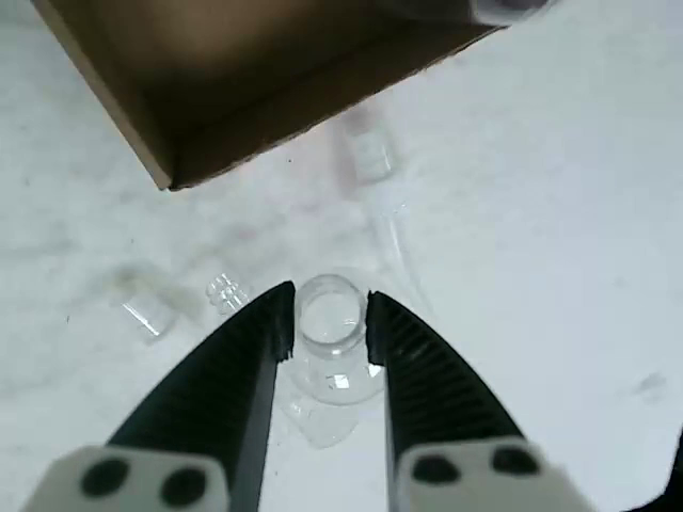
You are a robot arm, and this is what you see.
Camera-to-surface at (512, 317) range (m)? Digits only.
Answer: 0.316
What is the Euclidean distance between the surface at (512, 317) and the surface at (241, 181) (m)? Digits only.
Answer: 0.198
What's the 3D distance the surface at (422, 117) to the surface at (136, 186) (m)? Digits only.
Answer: 0.134
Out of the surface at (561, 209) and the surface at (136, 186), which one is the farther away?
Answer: surface at (561, 209)
